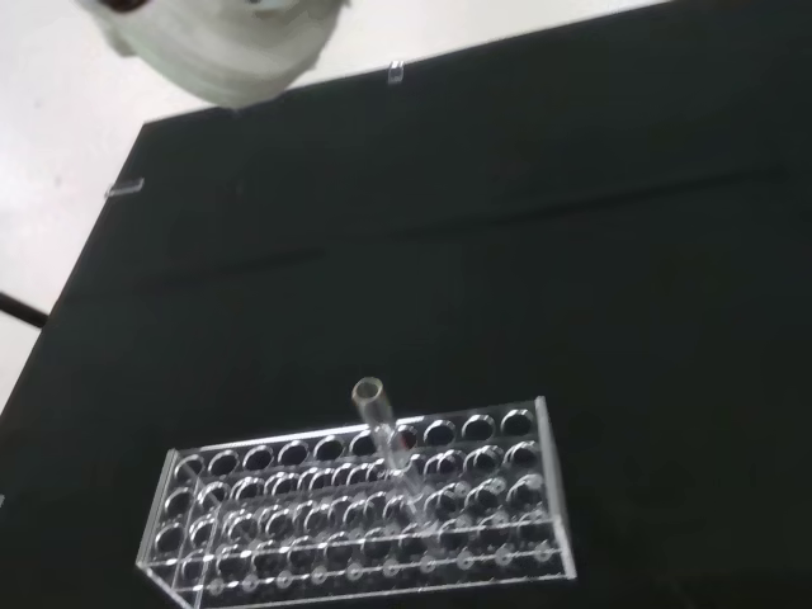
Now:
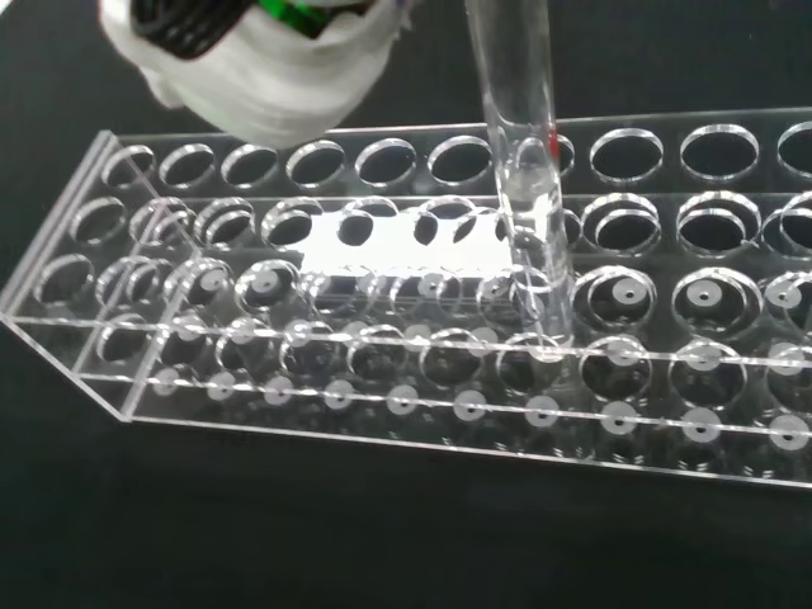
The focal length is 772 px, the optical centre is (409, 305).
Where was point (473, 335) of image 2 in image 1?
[386, 529]
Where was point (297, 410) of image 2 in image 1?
[295, 589]
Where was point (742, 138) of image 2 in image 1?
[489, 419]
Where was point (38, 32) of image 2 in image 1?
[69, 362]
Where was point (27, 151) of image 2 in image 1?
[84, 451]
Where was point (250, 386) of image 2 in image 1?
[268, 579]
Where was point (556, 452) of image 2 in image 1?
[437, 584]
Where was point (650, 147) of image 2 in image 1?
[449, 430]
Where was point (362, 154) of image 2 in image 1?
[316, 446]
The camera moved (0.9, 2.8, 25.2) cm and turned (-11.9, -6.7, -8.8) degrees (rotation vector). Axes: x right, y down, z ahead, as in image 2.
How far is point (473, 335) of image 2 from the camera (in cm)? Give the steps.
In image 1: (386, 529)
Lens distortion: small
Corrected for the turn = (386, 529) rotated by (11.9, 6.7, 8.8) degrees = (455, 364)
Parallax in y = 364 − 335 = 29 px
Pixels from centre = 364 − 305 = 59 px
Depth = (focal length × move down − pixels from centre × move ahead) ÷ parallax = (772 × 2.8 − 59 × 25.2) ÷ 29 = (2161.6 − 1486.8) ÷ 29 = 674.8 ÷ 29 = 23.3 cm
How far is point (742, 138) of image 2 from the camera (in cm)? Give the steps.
In image 1: (489, 419)
Lens distortion: small
Corrected for the turn = (489, 419) rotated by (11.9, 6.7, 8.8) degrees = (574, 277)
Parallax in x = 574 − 742 = -168 px
Pixels from centre = 574 − 409 = 165 px
Depth = (focal length × move right − pixels from centre × move ahead) ÷ parallax = (772 × 0.9 − 165 × 25.2) ÷ (-168) = (694.8 − 4158) ÷ (-168) = -3463.2 ÷ (-168) = 20.6 cm
